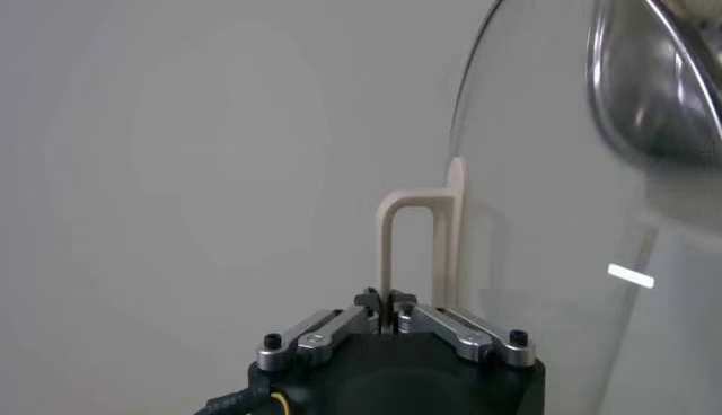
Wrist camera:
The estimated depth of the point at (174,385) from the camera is sixty-three centimetres.
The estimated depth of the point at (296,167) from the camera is fifty-three centimetres.
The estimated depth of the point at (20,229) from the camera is sixty centimetres.
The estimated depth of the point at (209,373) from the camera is sixty-two centimetres.
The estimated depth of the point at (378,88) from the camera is fifty centimetres.
